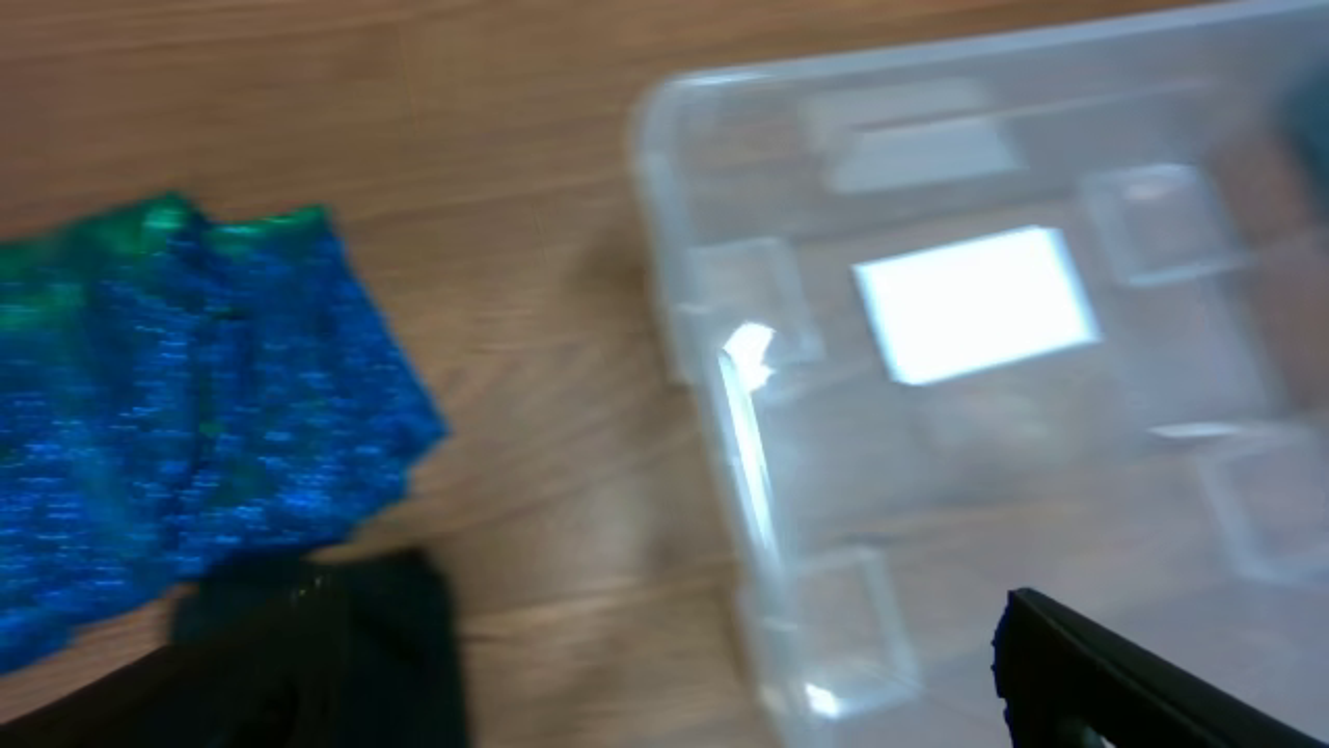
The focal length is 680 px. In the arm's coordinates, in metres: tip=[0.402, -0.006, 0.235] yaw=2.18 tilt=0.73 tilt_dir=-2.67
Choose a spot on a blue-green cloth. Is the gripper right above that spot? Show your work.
Blue-green cloth: pixel (187, 395)
Going straight down, the gripper lands at: (605, 575)
Offset right in the image ≈ -0.199 m
Offset up in the image ≈ 0.079 m
Image right, in the arm's axes = (cos(yaw), sin(yaw)) = (cos(2.18), sin(2.18)) = (-0.572, 0.820)
Image up, in the arm's axes = (-sin(yaw), cos(yaw)) = (-0.820, -0.572)
Move = offset right * image right + offset up * image up = -0.199 * (-0.572, 0.820) + 0.079 * (-0.820, -0.572) = (0.049, -0.208) m
Target = tip + move = (0.402, -0.006) + (0.049, -0.208) = (0.451, -0.214) m
Distance to move = sqrt(0.049^2 + (-0.208)^2) = 0.214 m
Lined up (within 0.02 m)? 0.214 >= 0.02, so no
